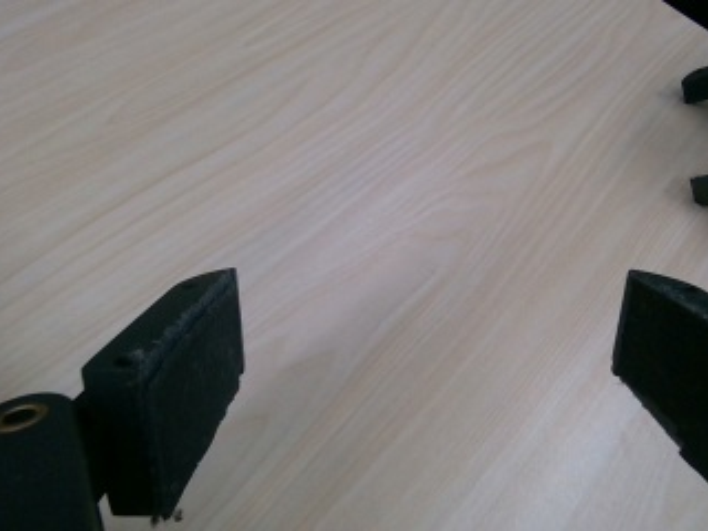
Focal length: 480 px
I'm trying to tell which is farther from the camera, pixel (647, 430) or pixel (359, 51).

pixel (359, 51)

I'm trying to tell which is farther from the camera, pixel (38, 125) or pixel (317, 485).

pixel (38, 125)

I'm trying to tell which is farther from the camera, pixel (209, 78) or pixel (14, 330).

pixel (209, 78)

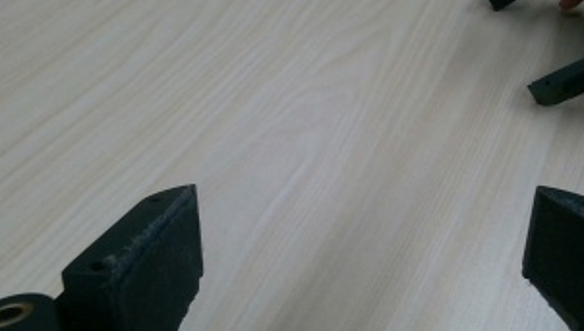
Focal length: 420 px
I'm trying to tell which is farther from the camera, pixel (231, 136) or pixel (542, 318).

pixel (231, 136)

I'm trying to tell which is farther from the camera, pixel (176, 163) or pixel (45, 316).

pixel (176, 163)

